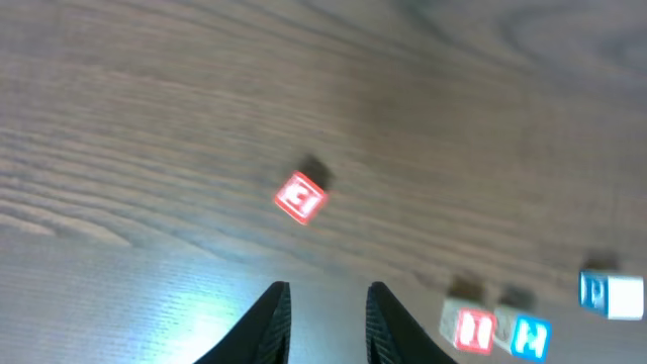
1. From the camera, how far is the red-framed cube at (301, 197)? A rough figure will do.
10 in
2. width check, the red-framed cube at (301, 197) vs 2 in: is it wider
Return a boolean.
false
